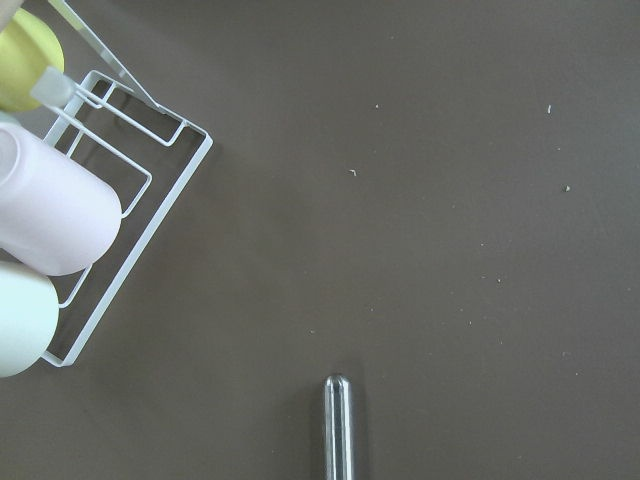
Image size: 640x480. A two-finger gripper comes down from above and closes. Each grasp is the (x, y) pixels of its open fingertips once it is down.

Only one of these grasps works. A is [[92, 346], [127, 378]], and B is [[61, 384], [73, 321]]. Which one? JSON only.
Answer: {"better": "B", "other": "misses"}

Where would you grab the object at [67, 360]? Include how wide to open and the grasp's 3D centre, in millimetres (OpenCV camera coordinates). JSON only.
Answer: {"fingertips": [[92, 295], [116, 316]], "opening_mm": 28, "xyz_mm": [-180, 53, 388]}

